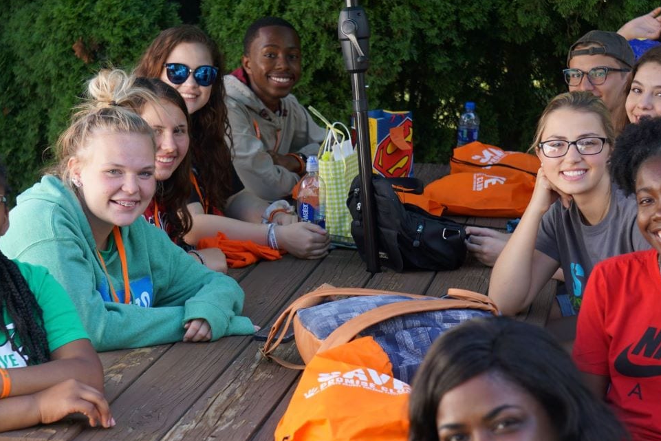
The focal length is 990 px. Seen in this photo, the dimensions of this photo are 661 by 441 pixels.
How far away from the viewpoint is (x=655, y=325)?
97.8 inches

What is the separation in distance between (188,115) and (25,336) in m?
1.41

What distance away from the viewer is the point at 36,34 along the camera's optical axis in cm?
596

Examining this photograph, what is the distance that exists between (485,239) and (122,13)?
9.78 feet

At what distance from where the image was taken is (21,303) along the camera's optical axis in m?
2.62

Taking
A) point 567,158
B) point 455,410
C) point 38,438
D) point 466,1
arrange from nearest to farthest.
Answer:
point 455,410 → point 38,438 → point 567,158 → point 466,1

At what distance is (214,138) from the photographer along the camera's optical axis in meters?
4.31

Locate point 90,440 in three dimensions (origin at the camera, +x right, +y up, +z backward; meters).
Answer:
(-0.59, -0.54, -2.41)

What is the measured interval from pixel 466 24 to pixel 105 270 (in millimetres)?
3685

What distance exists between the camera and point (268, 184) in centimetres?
476

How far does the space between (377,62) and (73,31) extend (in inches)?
72.3

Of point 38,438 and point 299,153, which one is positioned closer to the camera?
point 38,438

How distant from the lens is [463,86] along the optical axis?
6804 mm

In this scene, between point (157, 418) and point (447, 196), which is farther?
point (447, 196)

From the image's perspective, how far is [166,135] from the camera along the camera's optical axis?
362 centimetres

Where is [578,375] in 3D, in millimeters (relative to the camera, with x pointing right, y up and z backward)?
(430, -269, -1735)

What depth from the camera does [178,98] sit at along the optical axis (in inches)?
145

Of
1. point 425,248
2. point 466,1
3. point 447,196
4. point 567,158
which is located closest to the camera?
point 567,158

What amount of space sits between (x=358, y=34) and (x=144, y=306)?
127cm

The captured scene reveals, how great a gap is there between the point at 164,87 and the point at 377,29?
2735 mm

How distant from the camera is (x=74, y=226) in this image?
296cm

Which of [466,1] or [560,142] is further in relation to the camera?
[466,1]

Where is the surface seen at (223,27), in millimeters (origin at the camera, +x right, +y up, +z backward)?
(-669, 1214, -6239)
